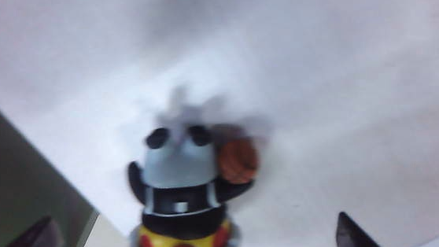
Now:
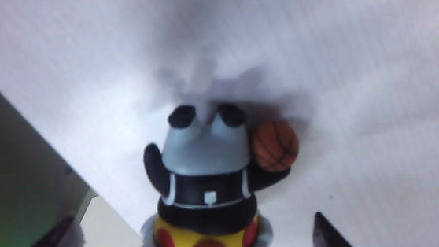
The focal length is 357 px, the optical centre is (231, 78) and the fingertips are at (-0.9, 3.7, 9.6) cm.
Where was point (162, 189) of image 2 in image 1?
[143, 200]
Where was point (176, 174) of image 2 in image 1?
[153, 187]
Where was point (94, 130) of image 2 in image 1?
[86, 150]
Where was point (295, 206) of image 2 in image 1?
[265, 214]
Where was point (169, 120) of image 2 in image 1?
[147, 142]
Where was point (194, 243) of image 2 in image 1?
out of view
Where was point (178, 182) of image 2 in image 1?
[156, 195]
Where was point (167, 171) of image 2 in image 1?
[146, 185]
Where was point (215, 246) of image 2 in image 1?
out of view
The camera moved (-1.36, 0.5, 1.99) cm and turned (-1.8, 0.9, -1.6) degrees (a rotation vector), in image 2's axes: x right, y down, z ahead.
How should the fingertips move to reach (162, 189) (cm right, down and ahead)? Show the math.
Same point in image 1: (143, 200)
Lens distortion: small
Corrected for the turn = (143, 200) rotated by (1.8, -0.9, 1.6) degrees = (135, 186)
Shift in x = 135 - 162 = -27 px
Pixels from centre = 135 - 231 = -96 px
Depth = (focal length * move right - pixels from centre * move ahead) / shift = (357 * (-1.36) - (-96) * 1.99) / (-27) = (-485.52 - (-191.04)) / (-27) = -294.48 / (-27) = 10.9 cm
Right of the camera = (x - centre x) * depth / focal length = (162 - 231) * 10.9 / 357 = -2.1 cm
Down from the camera = (y - centre y) * depth / focal length = (189 - 78) * 10.9 / 357 = 3.4 cm
From the fingertips = (right, down, depth) - fingertips = (-2.1, 3.4, 10.9) - (-0.9, 3.7, 9.6) = (-1.2, -0.3, 1.3) cm
Between the fingers? maybe
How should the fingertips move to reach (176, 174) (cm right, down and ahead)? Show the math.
Same point in image 1: (153, 187)
Lens distortion: small
Corrected for the turn = (153, 187) rotated by (1.8, -0.9, 1.6) degrees = (145, 173)
Shift in x = 145 - 176 = -31 px
Pixels from centre = 145 - 231 = -86 px
Depth = (focal length * move right - pixels from centre * move ahead) / shift = (357 * (-1.36) - (-86) * 1.99) / (-31) = (-485.52 - (-171.14)) / (-31) = -314.38 / (-31) = 10.1 cm
Right of the camera = (x - centre x) * depth / focal length = (176 - 231) * 10.1 / 357 = -1.6 cm
Down from the camera = (y - centre y) * depth / focal length = (174 - 78) * 10.1 / 357 = 2.7 cm
From the fingertips = (right, down, depth) - fingertips = (-1.6, 2.7, 10.1) - (-0.9, 3.7, 9.6) = (-0.7, -1.0, 0.5) cm
Between the fingers? maybe
